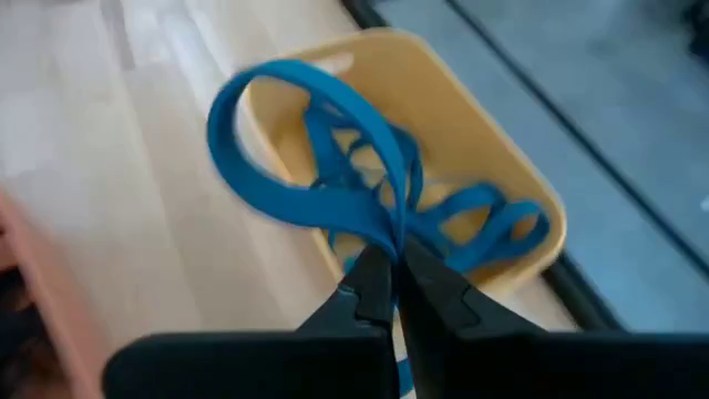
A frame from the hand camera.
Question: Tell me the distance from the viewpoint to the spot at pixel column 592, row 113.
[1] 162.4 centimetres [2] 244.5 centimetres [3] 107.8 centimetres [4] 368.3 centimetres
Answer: 1

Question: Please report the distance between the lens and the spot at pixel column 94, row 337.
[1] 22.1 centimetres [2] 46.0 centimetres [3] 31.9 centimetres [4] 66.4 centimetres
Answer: 1

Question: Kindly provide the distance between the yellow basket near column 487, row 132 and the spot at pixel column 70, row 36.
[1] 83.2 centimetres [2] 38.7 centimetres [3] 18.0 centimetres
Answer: 2

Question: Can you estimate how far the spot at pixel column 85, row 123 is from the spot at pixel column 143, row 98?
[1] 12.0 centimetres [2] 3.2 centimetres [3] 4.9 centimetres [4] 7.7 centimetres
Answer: 3

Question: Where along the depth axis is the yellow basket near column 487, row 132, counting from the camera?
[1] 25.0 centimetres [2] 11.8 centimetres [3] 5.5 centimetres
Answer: 1

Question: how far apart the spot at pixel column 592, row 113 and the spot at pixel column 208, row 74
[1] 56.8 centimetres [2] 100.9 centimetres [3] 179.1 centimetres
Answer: 3

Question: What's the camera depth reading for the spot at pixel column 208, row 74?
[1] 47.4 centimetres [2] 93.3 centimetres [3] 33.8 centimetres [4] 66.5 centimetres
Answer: 3

